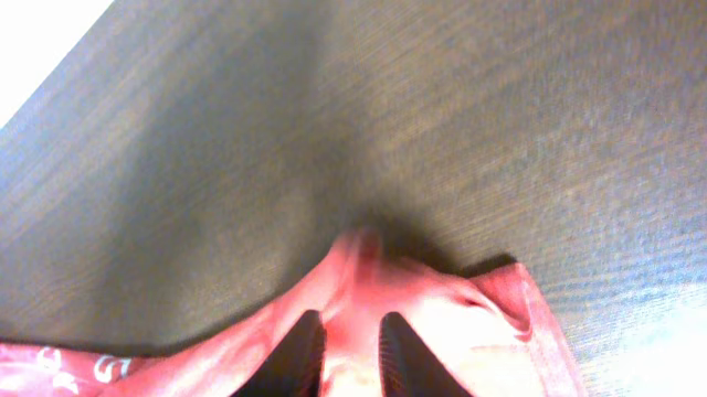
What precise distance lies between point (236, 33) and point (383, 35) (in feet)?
0.424

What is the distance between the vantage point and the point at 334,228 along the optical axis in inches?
9.79

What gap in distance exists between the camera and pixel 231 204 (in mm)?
288

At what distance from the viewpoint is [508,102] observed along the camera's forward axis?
0.204 meters

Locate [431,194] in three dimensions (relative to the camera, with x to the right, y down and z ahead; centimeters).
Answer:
(5.0, -0.2, 22.1)

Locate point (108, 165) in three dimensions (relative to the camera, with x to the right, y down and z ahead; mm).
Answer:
(-242, -32, 357)

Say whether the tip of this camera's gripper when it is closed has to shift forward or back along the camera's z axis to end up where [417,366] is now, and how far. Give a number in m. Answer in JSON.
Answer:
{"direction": "back", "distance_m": 0.030}

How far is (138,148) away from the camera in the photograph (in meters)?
0.339

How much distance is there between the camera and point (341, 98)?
0.816 ft

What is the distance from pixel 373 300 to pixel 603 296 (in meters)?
0.125

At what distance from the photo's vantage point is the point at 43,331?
0.399 metres

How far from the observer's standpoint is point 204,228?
0.299 metres

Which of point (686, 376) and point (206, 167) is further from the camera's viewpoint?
point (206, 167)

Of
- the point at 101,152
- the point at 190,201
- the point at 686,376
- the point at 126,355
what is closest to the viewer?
the point at 686,376

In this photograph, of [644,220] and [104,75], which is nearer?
[644,220]

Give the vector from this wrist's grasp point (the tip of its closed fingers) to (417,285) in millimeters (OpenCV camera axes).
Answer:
(41, 18, 122)

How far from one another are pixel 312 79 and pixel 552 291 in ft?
0.671

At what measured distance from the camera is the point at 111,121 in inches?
14.07

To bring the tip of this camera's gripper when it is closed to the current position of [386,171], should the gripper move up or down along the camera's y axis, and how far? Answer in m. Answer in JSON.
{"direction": "up", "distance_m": 0.052}

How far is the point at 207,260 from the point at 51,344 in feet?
0.839

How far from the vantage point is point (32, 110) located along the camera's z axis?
422 mm

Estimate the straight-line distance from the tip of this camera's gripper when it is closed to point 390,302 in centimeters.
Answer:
13.5

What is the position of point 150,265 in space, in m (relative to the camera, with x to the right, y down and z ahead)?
(-0.183, 0.062, 0.327)

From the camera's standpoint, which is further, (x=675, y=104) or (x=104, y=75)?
(x=104, y=75)

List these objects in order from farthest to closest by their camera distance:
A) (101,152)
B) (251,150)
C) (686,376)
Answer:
1. (101,152)
2. (251,150)
3. (686,376)

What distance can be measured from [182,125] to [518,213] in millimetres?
277

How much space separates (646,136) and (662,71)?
3.2cm
